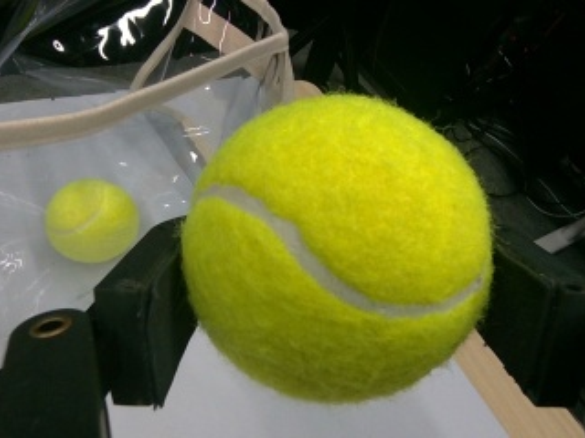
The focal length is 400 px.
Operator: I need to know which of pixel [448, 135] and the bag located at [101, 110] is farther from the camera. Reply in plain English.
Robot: My answer is pixel [448, 135].
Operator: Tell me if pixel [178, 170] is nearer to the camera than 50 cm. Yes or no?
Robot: Yes.
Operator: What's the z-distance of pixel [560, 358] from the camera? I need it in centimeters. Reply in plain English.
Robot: Roughly 6.9 cm from the viewpoint.
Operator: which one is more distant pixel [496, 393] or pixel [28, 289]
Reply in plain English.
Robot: Pixel [496, 393] lies farther out.
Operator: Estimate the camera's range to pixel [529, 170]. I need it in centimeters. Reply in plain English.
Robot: About 155.1 cm from the camera.
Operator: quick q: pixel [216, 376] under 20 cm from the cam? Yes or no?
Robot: No.
